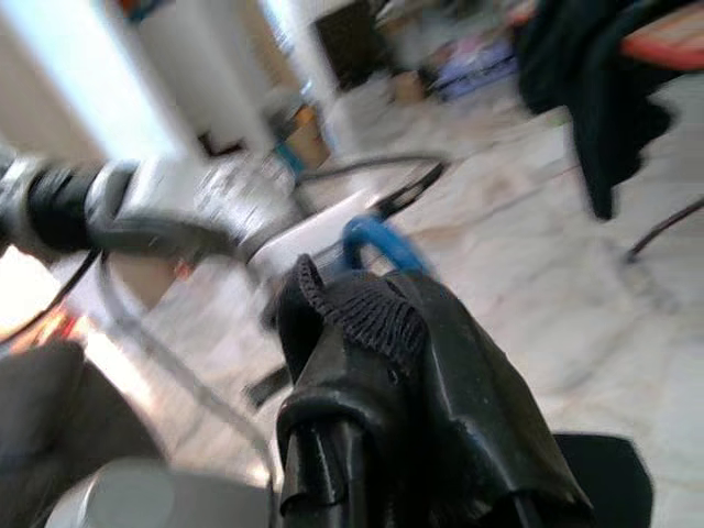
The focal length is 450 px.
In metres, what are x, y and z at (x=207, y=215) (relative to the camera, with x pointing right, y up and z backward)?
(-0.081, 0.024, -0.249)

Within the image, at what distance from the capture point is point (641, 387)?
90.3cm

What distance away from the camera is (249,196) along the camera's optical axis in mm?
257

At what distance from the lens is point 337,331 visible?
0.213 feet

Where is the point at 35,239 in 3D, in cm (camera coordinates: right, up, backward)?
(-20.8, 1.2, -29.0)

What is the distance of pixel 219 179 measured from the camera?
0.26 metres

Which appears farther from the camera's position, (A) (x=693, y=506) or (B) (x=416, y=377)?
(A) (x=693, y=506)

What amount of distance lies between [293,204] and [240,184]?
37 mm

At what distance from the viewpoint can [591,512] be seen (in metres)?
0.06

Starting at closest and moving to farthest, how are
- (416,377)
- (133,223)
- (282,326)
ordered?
1. (416,377)
2. (282,326)
3. (133,223)

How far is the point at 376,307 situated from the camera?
2.65 inches

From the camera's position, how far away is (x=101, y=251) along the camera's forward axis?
28.8 centimetres

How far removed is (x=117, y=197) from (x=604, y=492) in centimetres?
28.0

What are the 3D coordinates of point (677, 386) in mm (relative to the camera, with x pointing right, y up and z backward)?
(653, -260, -883)

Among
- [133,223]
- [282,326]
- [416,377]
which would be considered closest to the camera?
[416,377]

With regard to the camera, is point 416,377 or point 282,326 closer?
point 416,377

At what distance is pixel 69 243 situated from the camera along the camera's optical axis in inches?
11.58

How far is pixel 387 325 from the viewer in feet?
0.21

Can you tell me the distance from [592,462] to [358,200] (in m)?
0.14

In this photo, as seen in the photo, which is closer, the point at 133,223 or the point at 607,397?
the point at 133,223

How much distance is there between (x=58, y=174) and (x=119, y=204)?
0.190 ft

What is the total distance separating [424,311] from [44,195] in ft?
1.00

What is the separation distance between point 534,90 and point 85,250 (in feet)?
2.52
